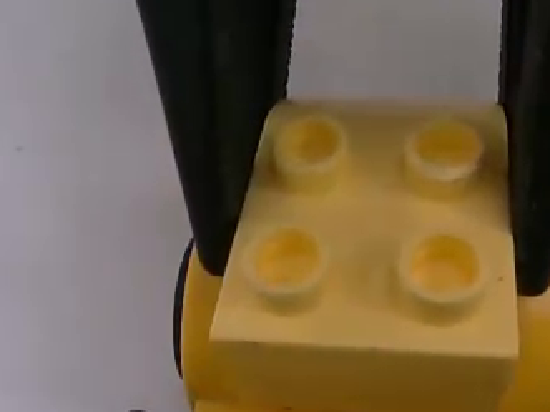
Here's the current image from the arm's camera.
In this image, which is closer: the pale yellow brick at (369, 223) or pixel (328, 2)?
Going with the pale yellow brick at (369, 223).

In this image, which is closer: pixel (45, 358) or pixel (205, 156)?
Going with pixel (205, 156).

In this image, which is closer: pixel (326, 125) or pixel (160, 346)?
Going with pixel (326, 125).

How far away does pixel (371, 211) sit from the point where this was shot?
0.079 m or so.

